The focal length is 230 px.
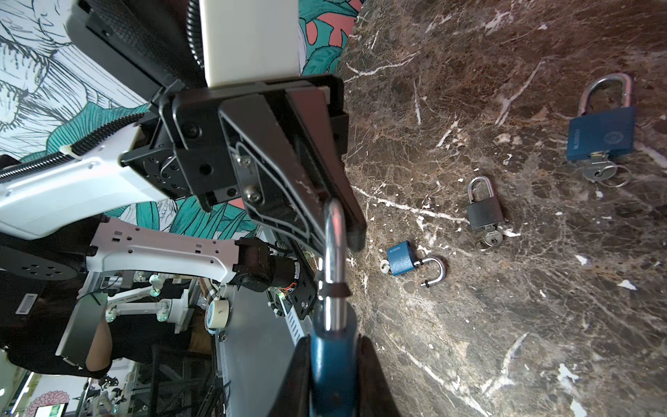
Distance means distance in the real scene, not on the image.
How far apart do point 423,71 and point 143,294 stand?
1368mm

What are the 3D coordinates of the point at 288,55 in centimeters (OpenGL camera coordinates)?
(-2.2, 7.6, -11.8)

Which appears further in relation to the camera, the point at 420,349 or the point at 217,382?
the point at 217,382

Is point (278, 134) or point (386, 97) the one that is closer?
point (278, 134)

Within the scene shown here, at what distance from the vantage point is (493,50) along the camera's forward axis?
300mm

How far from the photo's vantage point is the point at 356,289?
0.388 m

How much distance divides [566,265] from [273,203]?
25.5cm

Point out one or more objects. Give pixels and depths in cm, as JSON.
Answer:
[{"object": "blue padlock", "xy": [332, 360], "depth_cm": 6.7}, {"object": "open shackle", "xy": [443, 267], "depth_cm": 28.0}, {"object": "key", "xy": [491, 238], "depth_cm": 24.9}]

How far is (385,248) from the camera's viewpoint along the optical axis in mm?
361

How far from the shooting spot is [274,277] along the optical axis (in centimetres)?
48.3

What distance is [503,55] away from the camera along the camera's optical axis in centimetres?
28.9

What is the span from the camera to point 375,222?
38.9cm

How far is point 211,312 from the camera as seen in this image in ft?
2.591

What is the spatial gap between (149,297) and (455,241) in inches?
54.67

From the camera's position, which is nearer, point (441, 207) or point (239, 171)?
point (239, 171)

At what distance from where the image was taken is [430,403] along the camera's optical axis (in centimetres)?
26.2

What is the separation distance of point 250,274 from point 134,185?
248 millimetres

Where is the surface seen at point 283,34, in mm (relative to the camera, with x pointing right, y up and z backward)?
(-23, 81, -112)
